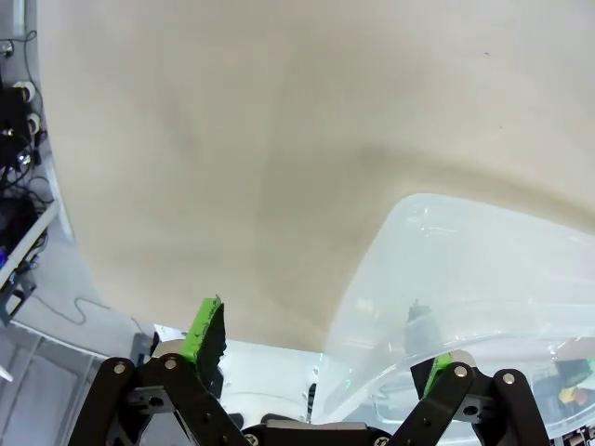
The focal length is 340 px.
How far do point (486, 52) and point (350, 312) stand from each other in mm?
196

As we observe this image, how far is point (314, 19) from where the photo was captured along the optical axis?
0.404 ft

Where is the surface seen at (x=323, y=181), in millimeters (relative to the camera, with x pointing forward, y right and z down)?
(176, 14, -24)

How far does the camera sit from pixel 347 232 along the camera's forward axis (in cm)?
19.8

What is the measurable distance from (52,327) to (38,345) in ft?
1.572

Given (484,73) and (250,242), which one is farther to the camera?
(250,242)

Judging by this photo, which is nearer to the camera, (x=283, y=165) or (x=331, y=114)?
(x=331, y=114)

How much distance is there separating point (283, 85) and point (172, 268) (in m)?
0.154

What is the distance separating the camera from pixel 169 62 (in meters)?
0.138

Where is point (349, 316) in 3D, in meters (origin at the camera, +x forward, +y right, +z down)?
(0.249, 0.039, 0.067)

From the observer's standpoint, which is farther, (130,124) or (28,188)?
(28,188)

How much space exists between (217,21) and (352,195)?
11.2 cm

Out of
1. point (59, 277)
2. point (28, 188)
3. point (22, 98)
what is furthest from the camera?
point (59, 277)

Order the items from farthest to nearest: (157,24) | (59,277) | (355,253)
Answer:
(59,277)
(355,253)
(157,24)

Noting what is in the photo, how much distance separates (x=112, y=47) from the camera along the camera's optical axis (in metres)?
0.132

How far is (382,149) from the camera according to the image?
0.161 meters

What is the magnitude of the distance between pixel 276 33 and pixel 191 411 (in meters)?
0.144

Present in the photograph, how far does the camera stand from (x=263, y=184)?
0.590 ft

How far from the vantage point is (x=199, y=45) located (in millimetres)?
133

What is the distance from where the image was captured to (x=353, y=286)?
228 mm

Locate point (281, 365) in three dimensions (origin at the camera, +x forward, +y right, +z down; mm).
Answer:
(386, -20, 167)

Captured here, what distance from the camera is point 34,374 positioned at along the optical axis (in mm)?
2236

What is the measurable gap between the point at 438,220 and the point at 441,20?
0.368 ft
